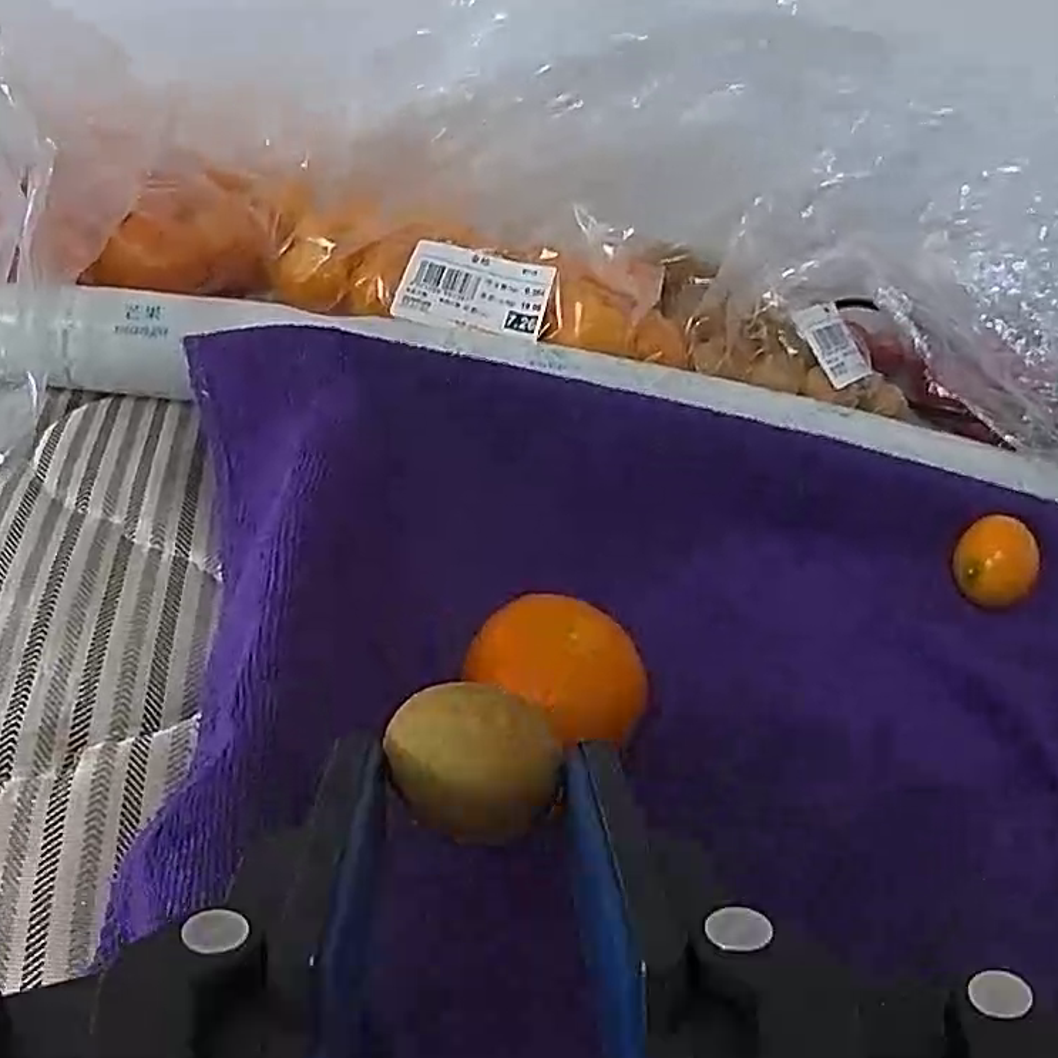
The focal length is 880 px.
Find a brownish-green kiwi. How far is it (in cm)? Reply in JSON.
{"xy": [470, 758], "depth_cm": 11.4}
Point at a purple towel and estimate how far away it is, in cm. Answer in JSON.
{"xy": [771, 550], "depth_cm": 27.0}
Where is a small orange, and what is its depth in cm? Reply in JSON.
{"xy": [994, 557], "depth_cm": 26.8}
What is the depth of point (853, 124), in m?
0.34
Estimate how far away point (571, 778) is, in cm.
11.3
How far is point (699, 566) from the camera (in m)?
0.26
